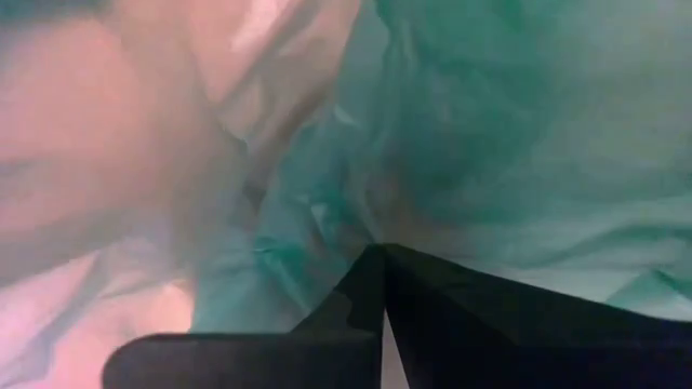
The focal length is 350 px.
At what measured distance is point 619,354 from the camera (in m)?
0.033

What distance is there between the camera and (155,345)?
0.036 meters

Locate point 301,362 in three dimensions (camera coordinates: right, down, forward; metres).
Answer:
(-0.005, 0.017, 0.035)

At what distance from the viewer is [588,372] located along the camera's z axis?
3.4 centimetres

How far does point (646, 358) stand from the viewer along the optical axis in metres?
0.033

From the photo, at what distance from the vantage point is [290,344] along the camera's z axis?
37 millimetres

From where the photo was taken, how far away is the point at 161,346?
36 millimetres

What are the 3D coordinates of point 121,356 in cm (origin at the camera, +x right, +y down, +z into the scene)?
(-2.5, 1.8, 3.8)

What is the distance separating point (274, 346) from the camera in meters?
0.036

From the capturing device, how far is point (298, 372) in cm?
3.7

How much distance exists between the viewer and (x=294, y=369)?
37mm

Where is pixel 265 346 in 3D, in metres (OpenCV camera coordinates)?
(-0.009, 0.016, 0.037)
